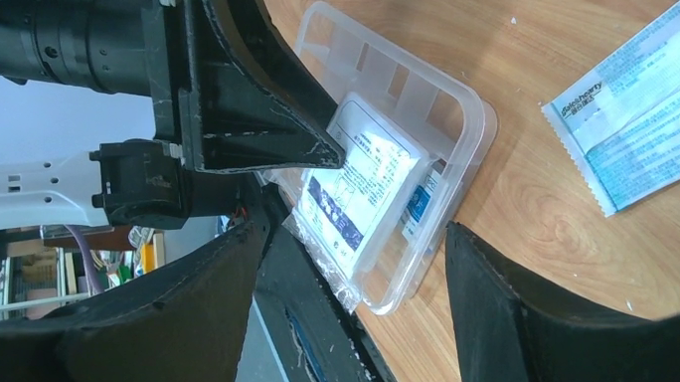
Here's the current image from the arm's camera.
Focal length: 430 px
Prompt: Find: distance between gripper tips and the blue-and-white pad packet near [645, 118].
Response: 12.9 cm.

